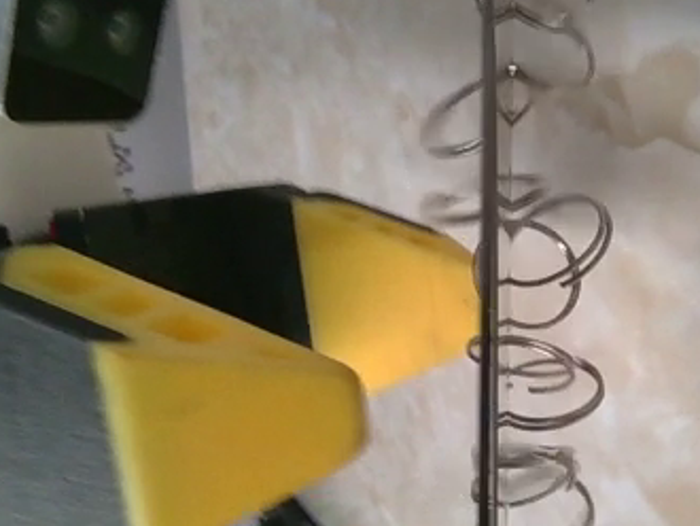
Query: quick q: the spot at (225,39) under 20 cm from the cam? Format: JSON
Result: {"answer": false}
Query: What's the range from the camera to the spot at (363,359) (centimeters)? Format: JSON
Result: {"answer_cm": 22.1}
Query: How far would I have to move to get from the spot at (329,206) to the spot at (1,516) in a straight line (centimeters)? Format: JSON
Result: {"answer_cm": 11.6}
